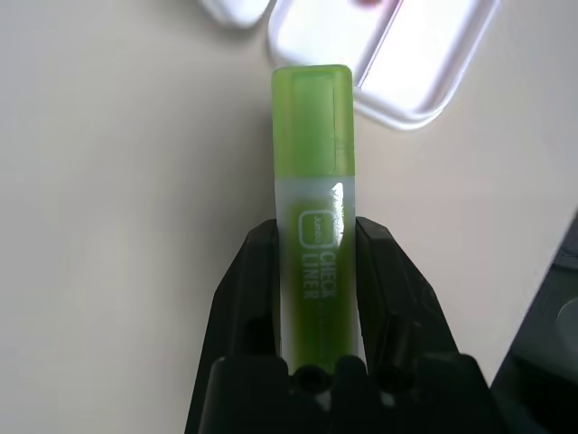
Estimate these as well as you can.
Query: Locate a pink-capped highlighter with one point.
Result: Not in frame.
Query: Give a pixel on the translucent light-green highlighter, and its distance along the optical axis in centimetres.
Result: <313, 181>, 10.7 centimetres
